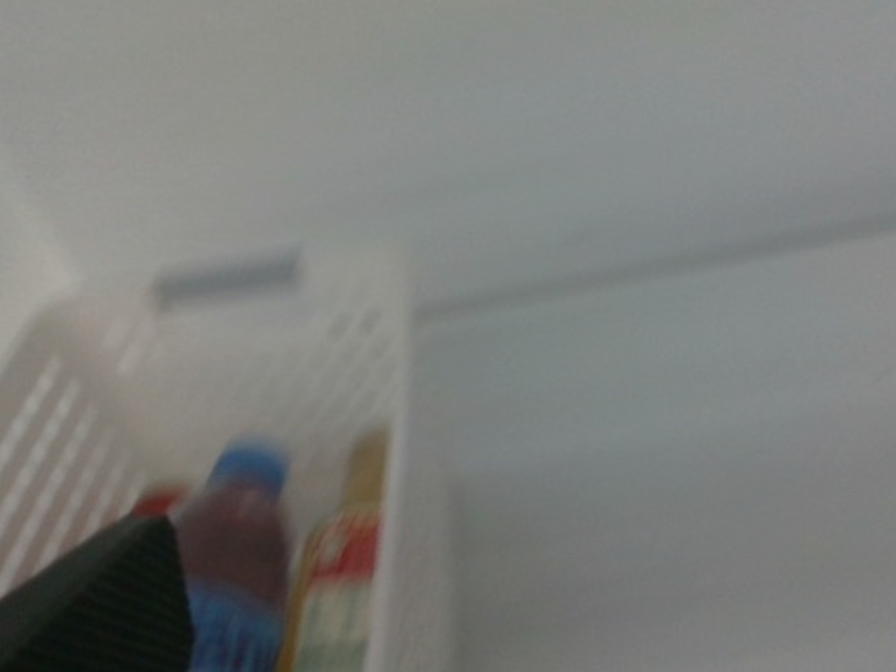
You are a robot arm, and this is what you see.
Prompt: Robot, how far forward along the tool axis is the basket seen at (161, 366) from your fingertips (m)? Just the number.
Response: 0.340

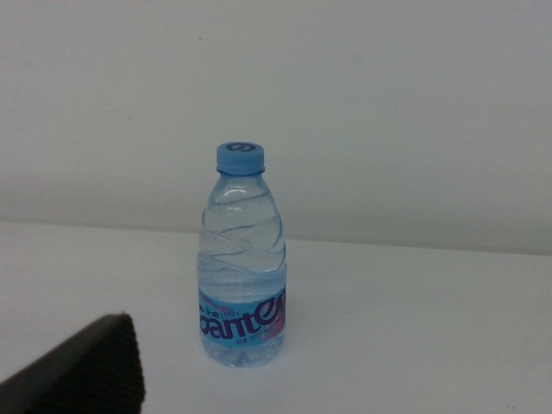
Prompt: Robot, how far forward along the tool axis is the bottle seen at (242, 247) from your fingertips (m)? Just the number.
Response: 0.231

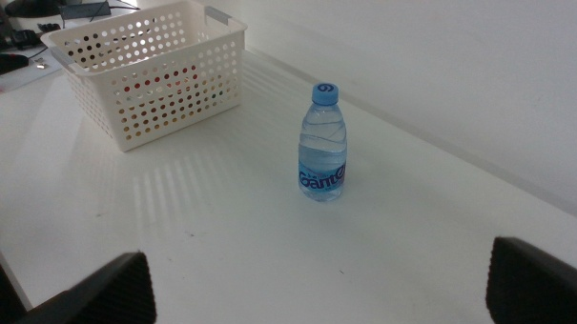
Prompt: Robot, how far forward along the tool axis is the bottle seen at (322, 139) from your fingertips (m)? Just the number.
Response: 0.418

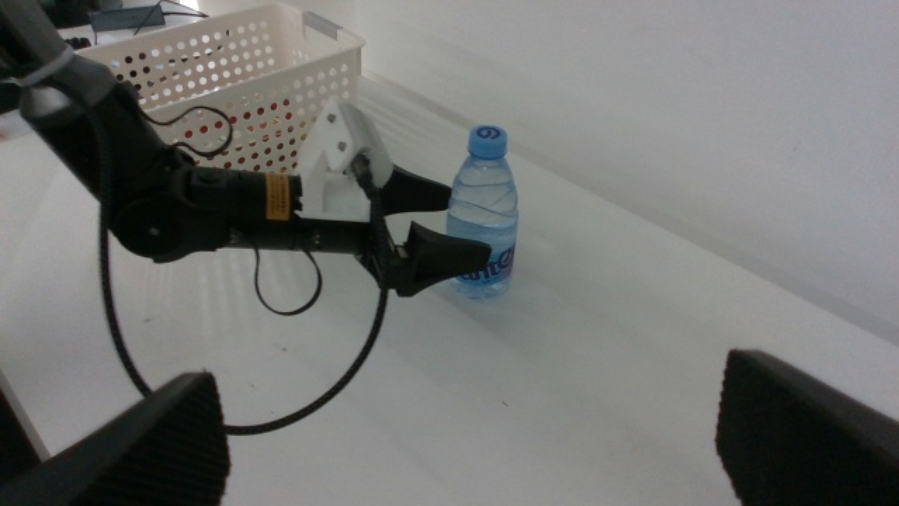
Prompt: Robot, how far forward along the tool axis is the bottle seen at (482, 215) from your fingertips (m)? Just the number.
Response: 0.417

